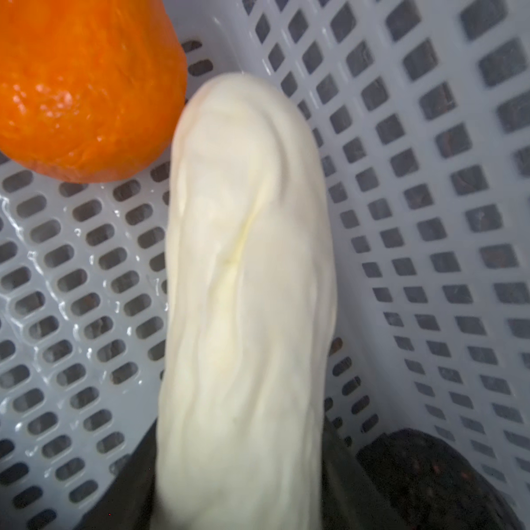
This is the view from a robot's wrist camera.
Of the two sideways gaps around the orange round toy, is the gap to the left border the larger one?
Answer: no
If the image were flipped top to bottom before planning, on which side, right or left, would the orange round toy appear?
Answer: left
